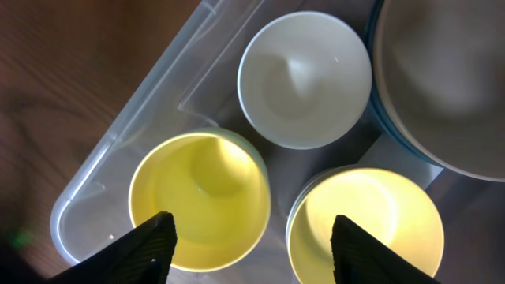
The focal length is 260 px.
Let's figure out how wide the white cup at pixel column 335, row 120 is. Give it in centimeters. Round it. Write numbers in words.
eight centimetres
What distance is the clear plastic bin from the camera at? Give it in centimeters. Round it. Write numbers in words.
twenty-six centimetres
